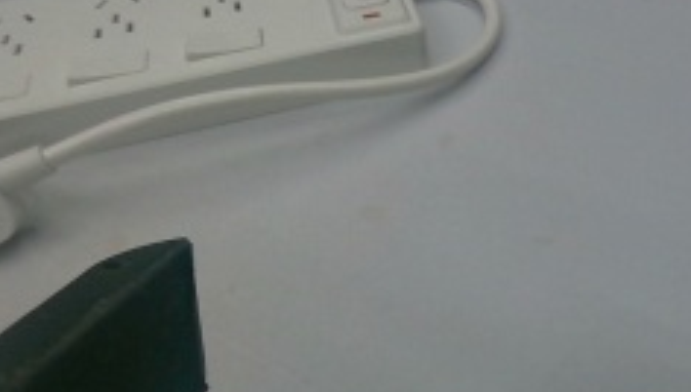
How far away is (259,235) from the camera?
22.4 cm

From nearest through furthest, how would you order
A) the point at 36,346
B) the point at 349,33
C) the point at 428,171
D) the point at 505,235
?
the point at 36,346
the point at 505,235
the point at 428,171
the point at 349,33

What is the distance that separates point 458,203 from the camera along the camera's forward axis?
8.53 inches

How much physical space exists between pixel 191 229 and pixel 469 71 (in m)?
0.126

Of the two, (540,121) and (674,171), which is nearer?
(674,171)

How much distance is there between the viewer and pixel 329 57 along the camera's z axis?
25.2 centimetres

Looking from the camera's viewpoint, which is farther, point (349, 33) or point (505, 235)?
point (349, 33)

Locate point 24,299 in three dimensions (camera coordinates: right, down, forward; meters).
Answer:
(-0.102, 0.034, 0.224)

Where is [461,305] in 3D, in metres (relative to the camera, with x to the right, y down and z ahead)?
(0.035, 0.033, 0.189)

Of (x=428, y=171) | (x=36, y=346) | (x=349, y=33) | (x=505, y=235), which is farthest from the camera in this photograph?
(x=349, y=33)

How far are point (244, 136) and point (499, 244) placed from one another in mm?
113

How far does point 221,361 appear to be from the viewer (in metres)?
0.193

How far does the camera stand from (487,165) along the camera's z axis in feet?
0.742

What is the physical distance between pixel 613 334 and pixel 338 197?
105 millimetres

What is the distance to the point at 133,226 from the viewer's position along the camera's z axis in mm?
238

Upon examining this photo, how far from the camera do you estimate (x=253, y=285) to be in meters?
0.210

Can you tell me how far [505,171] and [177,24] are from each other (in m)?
0.148

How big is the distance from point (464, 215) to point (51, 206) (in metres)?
0.152

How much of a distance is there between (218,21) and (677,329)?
209mm

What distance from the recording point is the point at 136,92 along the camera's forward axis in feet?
0.828

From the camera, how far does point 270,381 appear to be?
7.31 inches

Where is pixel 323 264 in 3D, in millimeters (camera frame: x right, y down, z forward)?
(-6, 22, 210)
